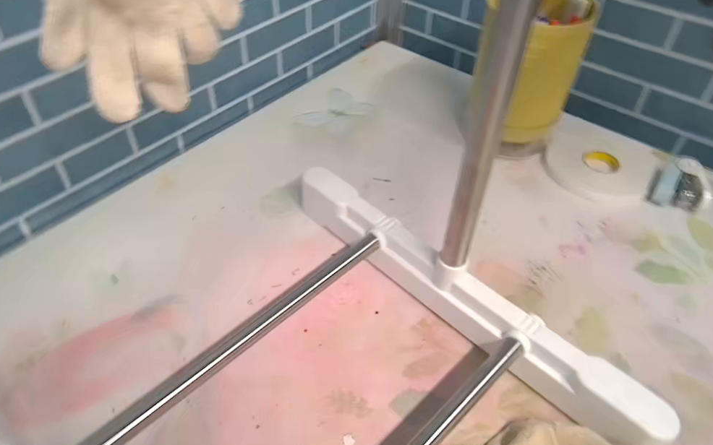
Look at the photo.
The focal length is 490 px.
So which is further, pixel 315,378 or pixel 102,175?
Pixel 102,175.

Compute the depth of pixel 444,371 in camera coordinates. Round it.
Around 16 inches.

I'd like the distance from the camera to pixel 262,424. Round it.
Around 15 inches.

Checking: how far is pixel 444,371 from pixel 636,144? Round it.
Around 16 inches.

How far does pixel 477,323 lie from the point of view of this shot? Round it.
Around 16 inches.

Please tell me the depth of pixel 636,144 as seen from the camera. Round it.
Around 25 inches.

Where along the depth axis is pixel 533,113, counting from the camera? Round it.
Around 23 inches.

